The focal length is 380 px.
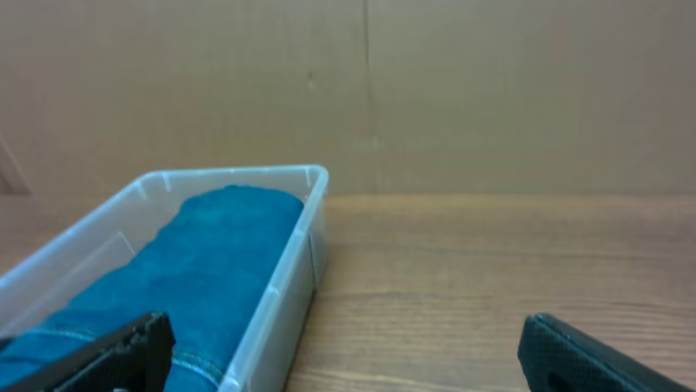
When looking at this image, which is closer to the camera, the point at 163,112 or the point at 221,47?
the point at 221,47

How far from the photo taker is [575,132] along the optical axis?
0.594 meters

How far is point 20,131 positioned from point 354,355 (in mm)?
875

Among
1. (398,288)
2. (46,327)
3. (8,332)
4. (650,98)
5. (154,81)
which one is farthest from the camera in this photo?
(154,81)

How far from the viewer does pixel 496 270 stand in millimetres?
483

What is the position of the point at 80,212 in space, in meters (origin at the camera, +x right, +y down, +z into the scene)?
(-0.555, 0.034, 0.768)

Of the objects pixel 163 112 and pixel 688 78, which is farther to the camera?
pixel 163 112

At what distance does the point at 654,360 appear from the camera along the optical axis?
1.145ft

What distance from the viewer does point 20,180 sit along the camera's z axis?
2.841 feet

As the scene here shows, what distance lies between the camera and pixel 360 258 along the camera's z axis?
20.96 inches

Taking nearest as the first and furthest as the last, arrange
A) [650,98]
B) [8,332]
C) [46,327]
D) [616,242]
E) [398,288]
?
[46,327], [8,332], [398,288], [616,242], [650,98]

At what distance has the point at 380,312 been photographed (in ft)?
1.439

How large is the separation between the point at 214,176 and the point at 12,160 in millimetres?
674

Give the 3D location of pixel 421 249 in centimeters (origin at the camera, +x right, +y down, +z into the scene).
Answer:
(10.5, 7.6, 53.7)

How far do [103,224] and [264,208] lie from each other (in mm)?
206

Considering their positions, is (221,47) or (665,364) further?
(221,47)

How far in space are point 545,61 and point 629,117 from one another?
158 millimetres

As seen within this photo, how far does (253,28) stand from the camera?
613 mm

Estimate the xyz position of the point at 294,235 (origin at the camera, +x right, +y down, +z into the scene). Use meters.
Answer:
(-0.051, 0.037, 0.356)

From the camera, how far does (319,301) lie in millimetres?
465

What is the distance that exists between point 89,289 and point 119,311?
0.060 m

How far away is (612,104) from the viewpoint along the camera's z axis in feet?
1.859

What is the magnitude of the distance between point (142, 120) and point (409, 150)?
1.704ft
